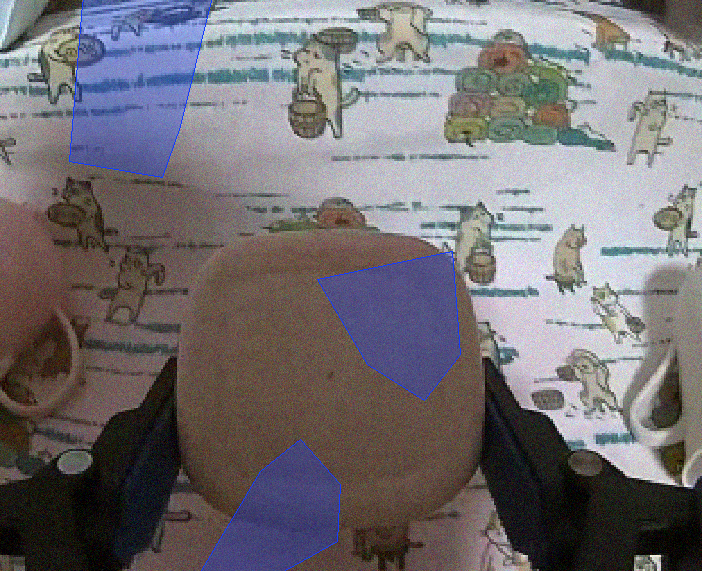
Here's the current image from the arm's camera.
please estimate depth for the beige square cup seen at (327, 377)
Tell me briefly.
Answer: I'd estimate 9.7 cm.
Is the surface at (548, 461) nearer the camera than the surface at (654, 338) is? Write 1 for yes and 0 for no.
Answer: 1
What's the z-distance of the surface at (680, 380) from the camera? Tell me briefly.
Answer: About 21.5 cm from the camera.
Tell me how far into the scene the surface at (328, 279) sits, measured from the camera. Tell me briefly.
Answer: Somewhere near 10.9 cm.
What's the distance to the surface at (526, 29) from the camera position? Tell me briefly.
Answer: It's about 20.5 cm away.
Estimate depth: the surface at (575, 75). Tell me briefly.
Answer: 22.1 cm or so.
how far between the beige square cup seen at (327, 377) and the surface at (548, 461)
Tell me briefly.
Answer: My estimate is 4.6 cm.
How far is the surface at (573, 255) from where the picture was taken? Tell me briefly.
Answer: The depth is 29.1 cm.
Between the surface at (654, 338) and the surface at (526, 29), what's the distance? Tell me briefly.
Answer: Estimated: 19.5 cm.
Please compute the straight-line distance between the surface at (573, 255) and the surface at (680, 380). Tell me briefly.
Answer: Roughly 10.9 cm.
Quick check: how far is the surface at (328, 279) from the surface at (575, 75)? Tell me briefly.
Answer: I get 19.8 cm.
